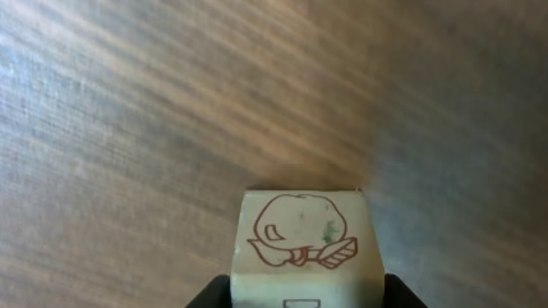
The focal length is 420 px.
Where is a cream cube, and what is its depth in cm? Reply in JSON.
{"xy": [305, 265], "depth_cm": 8.6}
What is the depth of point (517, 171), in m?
0.10
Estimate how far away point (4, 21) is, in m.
0.08
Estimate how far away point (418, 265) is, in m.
0.12
